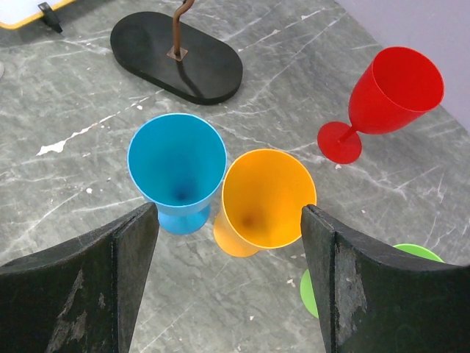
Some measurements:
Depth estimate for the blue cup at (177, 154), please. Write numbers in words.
thirty centimetres
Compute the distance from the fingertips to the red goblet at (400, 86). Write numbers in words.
thirty-one centimetres
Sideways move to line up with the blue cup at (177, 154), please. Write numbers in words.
left six centimetres
